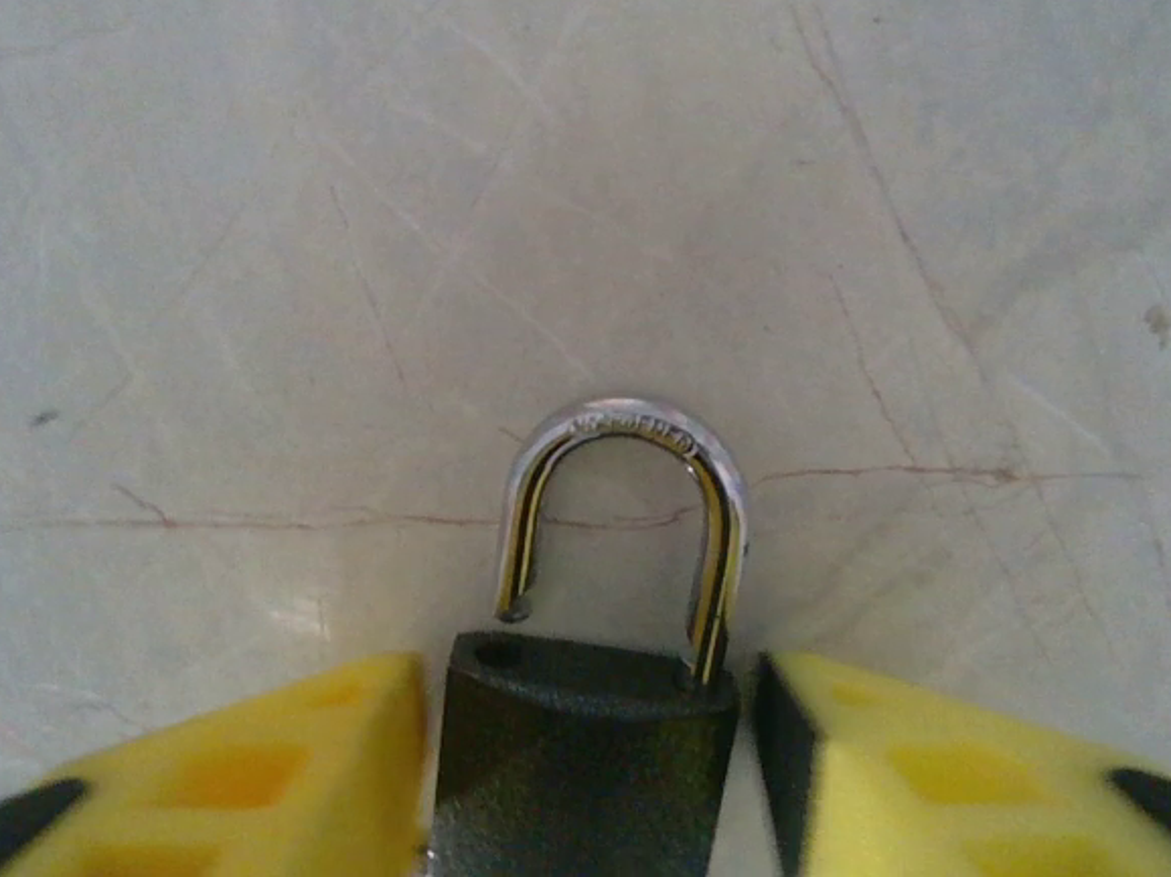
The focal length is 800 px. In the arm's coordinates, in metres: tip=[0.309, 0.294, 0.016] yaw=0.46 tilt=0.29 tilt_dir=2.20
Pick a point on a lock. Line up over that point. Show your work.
Lock: at (580, 744)
Going straight down, the gripper lands at: (592, 693)
Gap right in the image: about 0.000 m
Gap up in the image: about 0.001 m
Image right, in the arm's axes = (cos(yaw), sin(yaw)) = (cos(0.46), sin(0.46)) = (0.896, 0.444)
Image up, in the arm's axes = (-sin(yaw), cos(yaw)) = (-0.444, 0.896)
Move = gap right * image right + gap up * image up = 0.000 * (0.896, 0.444) + 0.001 * (-0.444, 0.896) = (0.000, 0.001) m
New position = tip + move = (0.309, 0.294) + (0.000, 0.001) = (0.309, 0.295) m
Length of the move = sqrt(0.000^2 + 0.001^2) = 0.001 m
Lined up to begin with (within 0.02 m)? 0.001 < 0.02, so yes
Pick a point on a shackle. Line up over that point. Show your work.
Shackle: at (627, 428)
Going straight down, the gripper lands at: (592, 693)
Gap right in the image: about 0.003 m
Gap up in the image: about 0.032 m
Image right, in the arm's axes = (cos(yaw), sin(yaw)) = (cos(0.46), sin(0.46)) = (0.896, 0.444)
Image up, in the arm's axes = (-sin(yaw), cos(yaw)) = (-0.444, 0.896)
Move = gap right * image right + gap up * image up = 0.003 * (0.896, 0.444) + 0.032 * (-0.444, 0.896) = (-0.012, 0.030) m
New position = tip + move = (0.309, 0.294) + (-0.012, 0.030) = (0.297, 0.324) m
Length of the move = sqrt((-0.012)^2 + 0.030^2) = 0.032 m
Lined up to begin with (within 0.02 m)? 0.032 >= 0.02, so no
